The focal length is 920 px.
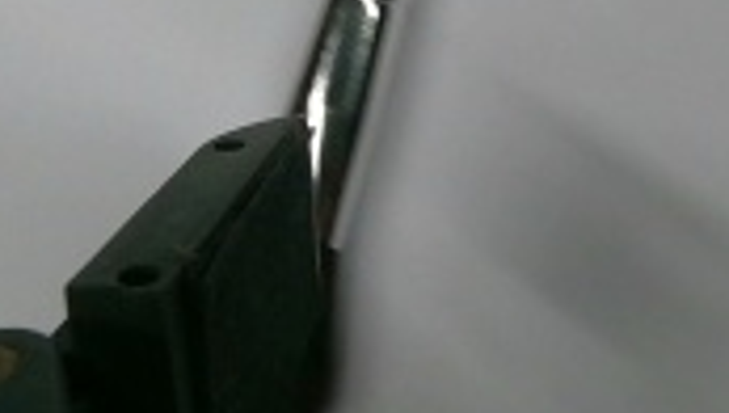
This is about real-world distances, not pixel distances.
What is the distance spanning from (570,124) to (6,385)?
9.2 centimetres

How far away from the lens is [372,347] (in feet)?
0.489

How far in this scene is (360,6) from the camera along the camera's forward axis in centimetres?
13.7

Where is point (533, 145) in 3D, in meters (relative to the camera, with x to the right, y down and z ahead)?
(0.026, -0.009, 0.140)

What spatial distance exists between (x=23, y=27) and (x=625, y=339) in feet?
0.352

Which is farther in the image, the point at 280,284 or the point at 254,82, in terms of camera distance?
the point at 254,82

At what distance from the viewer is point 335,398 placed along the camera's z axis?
0.151 meters

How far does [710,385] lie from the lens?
0.138m

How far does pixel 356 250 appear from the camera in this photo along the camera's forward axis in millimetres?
148

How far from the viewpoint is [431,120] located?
0.468ft

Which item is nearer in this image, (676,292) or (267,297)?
(267,297)

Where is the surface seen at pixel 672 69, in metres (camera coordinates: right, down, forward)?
(0.047, -0.021, 0.133)

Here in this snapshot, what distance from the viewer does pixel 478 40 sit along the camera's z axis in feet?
0.457

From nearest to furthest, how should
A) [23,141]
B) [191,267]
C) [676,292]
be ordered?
[191,267], [676,292], [23,141]

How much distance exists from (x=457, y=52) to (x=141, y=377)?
8.4 cm

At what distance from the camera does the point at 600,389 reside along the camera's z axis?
14.2 centimetres

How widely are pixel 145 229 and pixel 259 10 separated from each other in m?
0.076

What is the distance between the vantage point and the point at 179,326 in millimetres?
72

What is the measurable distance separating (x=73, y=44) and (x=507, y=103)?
0.228 ft

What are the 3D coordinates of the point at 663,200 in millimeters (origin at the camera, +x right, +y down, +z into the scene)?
(46, -1, 136)

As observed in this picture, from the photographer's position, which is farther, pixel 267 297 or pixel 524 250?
pixel 524 250

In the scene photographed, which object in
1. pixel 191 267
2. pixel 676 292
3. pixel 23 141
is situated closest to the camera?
pixel 191 267
